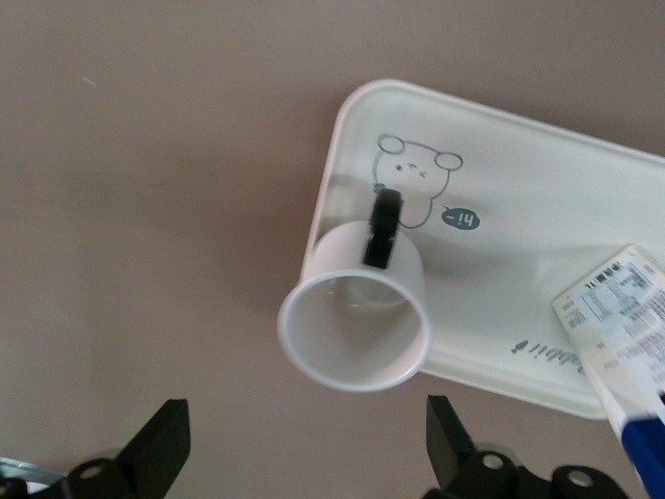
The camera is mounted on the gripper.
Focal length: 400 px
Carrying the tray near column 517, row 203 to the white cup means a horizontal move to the left in the frame.
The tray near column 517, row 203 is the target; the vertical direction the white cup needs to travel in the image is up.
